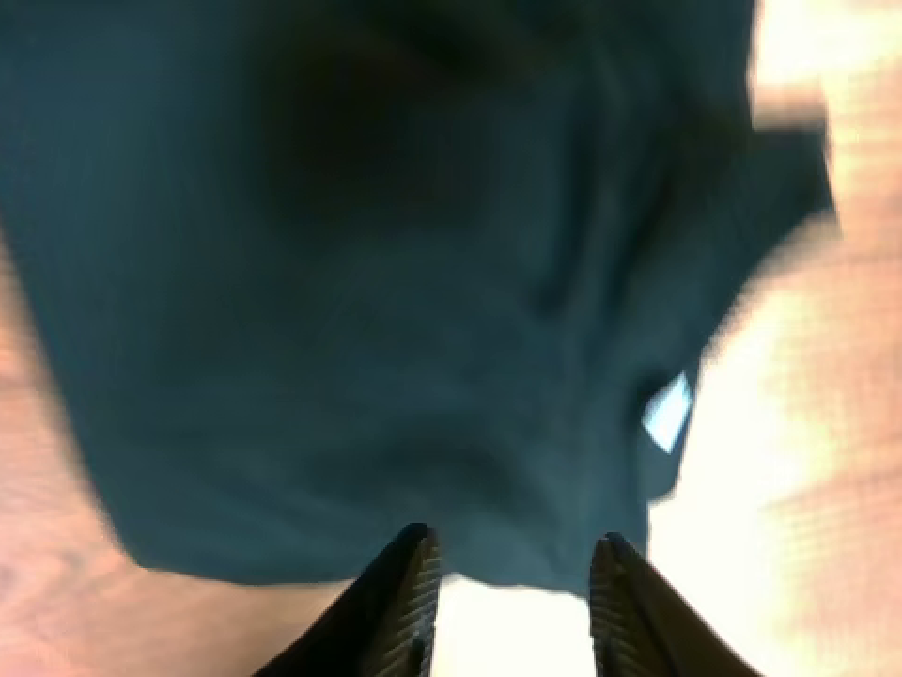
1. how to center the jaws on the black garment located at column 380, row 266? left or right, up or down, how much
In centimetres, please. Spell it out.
Left five centimetres and up zero centimetres
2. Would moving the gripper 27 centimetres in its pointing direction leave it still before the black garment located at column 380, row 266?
No
